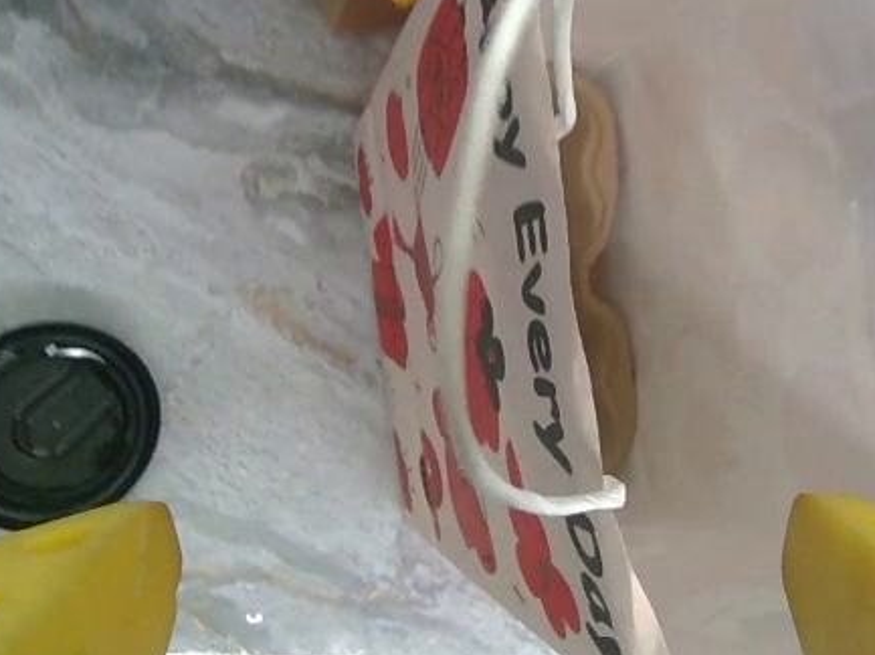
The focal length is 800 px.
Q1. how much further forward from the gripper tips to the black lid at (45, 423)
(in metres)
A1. 0.214 m

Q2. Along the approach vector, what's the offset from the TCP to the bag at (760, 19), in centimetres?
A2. 21.1 cm

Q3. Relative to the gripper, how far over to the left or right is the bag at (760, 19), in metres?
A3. right: 0.098 m

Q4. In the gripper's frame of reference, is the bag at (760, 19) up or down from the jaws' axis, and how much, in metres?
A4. up: 0.024 m

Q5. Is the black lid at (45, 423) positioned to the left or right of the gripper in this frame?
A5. left

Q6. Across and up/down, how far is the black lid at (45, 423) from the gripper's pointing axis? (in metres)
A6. left: 0.194 m; down: 0.155 m

